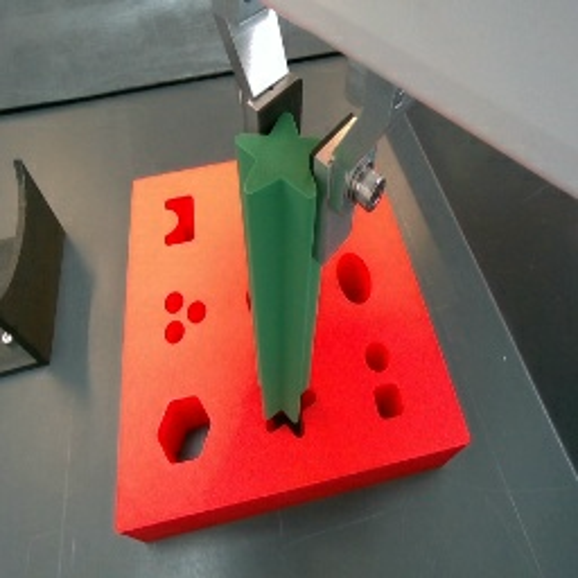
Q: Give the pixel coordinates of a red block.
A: (342,463)
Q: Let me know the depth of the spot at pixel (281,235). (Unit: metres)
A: 0.137
